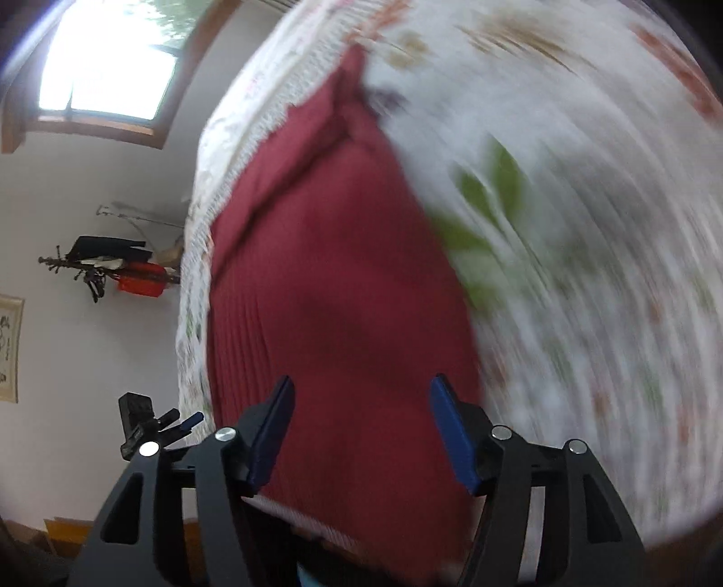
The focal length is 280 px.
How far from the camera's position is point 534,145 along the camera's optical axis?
0.116m

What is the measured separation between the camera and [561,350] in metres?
0.113

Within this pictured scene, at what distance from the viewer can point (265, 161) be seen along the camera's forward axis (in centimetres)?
40.9

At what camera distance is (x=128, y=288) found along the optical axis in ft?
5.469

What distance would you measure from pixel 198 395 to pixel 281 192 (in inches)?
19.66

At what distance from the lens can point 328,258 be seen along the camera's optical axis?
23.5 cm

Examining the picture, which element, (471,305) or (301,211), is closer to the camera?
(471,305)

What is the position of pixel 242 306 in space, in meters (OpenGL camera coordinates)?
(-0.172, 0.002, -0.371)

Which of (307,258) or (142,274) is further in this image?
(142,274)

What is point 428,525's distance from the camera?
0.126 meters

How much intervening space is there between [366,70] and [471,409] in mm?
333

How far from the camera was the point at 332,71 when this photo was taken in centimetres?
31.5

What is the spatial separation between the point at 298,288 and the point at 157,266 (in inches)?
91.66

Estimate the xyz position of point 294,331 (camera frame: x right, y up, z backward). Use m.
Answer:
(-0.067, -0.023, -0.267)

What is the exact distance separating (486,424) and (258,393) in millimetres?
311

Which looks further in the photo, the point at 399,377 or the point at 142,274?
the point at 142,274

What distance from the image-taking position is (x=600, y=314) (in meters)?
0.100

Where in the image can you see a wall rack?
[109, 267]
